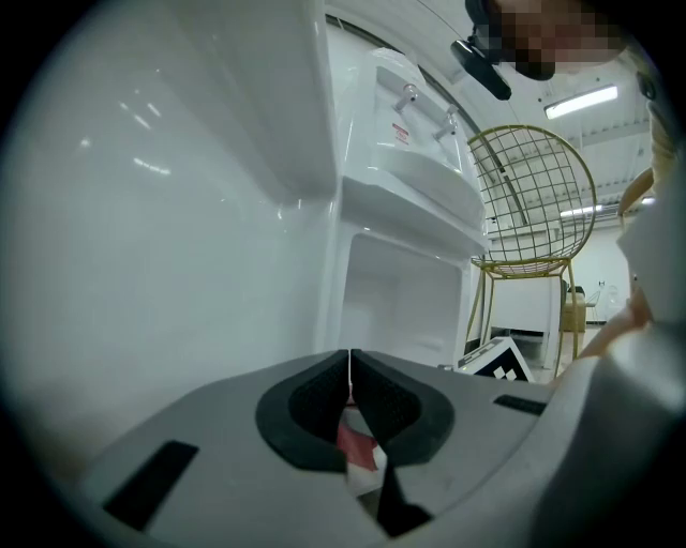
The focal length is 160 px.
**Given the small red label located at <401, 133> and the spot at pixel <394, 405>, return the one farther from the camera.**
the small red label located at <401, 133>

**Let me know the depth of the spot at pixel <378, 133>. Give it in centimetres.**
19.1 cm

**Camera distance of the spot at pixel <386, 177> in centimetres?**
14.3 cm

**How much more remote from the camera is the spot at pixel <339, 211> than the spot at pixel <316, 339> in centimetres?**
3.3 cm

